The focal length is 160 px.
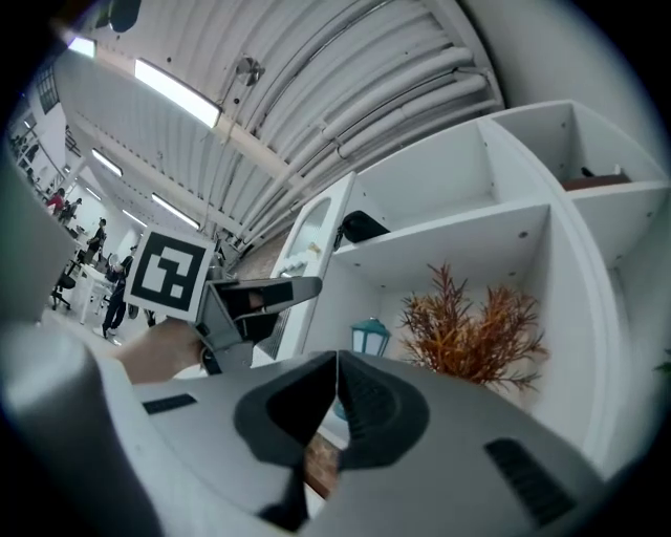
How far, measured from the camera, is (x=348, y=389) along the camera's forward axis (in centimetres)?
8.4

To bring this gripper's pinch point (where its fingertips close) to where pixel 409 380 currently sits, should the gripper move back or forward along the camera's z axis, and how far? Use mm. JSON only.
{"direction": "back", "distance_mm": 46}

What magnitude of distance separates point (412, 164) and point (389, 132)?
67.6 cm

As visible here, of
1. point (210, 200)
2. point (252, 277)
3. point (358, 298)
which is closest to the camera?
point (358, 298)

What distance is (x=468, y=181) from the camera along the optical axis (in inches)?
13.92

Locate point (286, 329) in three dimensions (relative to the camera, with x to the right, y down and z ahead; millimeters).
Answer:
(-101, 122, 306)

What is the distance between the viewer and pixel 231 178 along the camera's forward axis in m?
1.800

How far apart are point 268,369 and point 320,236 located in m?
0.355

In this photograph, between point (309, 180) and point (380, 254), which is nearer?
point (380, 254)

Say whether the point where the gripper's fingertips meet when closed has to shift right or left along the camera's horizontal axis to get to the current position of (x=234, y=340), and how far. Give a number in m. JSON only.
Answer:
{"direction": "left", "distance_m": 0.077}

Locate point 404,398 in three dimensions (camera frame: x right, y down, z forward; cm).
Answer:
(2.6, 4.9, 4.8)

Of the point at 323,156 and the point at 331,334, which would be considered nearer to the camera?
the point at 331,334

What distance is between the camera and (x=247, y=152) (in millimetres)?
1219

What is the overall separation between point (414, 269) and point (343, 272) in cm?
16.0

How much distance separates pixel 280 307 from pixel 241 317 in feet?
0.121

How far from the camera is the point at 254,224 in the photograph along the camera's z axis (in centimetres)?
221.1

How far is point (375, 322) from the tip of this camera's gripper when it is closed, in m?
0.195

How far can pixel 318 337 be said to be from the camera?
29.9cm

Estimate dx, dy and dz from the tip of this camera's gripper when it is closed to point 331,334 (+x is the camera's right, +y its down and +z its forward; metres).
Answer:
(-0.002, 0.082, 0.216)

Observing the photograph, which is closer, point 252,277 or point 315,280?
point 315,280

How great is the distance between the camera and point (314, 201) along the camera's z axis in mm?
599

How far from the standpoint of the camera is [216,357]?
113mm

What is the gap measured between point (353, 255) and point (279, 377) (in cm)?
28.7

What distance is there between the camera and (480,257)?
0.697 ft

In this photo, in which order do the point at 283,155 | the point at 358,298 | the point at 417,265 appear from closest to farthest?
the point at 417,265 < the point at 358,298 < the point at 283,155

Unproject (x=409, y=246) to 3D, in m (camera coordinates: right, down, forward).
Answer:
(0.126, -0.040, 0.254)

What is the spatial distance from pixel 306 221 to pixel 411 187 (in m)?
0.384
